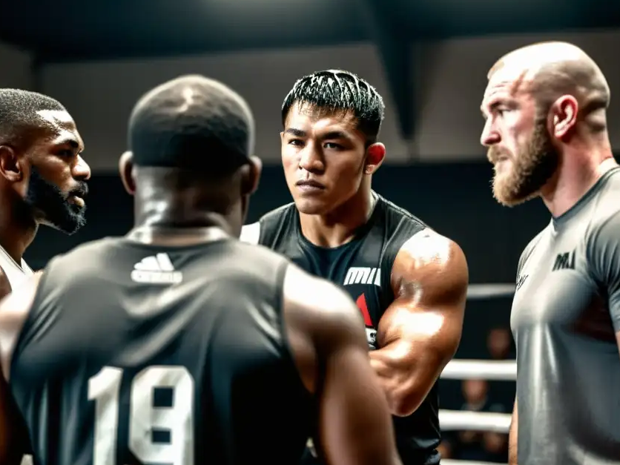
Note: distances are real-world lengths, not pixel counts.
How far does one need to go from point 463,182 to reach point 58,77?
4.46 metres

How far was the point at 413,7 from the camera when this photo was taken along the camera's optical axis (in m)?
8.02

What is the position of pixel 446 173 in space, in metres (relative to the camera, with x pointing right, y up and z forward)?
(1.19, 0.52, 8.41)

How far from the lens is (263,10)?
8278mm

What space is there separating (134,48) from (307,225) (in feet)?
23.4

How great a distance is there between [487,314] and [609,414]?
6113mm

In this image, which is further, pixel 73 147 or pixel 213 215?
pixel 73 147

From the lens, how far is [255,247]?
1.65 meters

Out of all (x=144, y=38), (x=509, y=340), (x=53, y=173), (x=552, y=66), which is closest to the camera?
(x=552, y=66)

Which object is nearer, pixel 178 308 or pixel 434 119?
pixel 178 308

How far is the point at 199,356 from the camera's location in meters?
1.54

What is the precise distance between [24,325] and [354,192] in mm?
1436

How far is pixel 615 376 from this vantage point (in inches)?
86.8

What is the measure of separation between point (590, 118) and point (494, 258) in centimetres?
594

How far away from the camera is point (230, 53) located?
952cm

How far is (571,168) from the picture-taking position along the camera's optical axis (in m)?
2.40

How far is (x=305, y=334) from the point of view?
5.09ft

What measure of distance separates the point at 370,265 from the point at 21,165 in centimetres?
108

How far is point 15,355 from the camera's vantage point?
1592 millimetres

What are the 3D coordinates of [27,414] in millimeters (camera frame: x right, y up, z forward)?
(-477, -309, 1606)

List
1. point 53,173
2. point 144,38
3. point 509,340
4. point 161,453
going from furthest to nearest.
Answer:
1. point 144,38
2. point 509,340
3. point 53,173
4. point 161,453

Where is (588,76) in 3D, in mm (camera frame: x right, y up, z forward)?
(695, 389, 2403)
